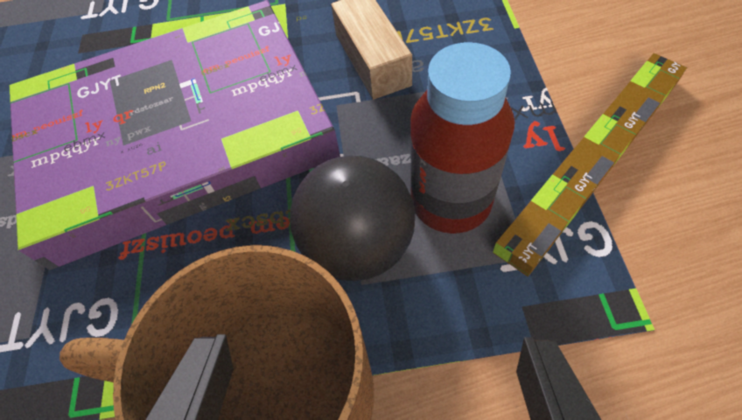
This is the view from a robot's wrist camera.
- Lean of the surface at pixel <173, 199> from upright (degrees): 0°
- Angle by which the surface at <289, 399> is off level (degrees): 0°
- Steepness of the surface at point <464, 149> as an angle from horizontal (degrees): 64°
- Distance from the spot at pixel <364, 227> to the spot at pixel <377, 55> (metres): 0.127 m
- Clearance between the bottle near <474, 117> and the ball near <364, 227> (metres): 0.006 m
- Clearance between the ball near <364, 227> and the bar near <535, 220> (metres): 0.041 m
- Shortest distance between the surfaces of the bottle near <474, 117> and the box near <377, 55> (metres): 0.060 m
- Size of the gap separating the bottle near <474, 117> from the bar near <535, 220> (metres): 0.013 m
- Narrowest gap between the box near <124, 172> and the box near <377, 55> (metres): 0.034 m
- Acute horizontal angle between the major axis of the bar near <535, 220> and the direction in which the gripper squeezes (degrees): 49°
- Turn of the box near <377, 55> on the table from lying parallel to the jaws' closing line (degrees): 67°
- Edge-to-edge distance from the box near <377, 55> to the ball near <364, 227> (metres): 0.070 m
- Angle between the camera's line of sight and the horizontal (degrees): 59°
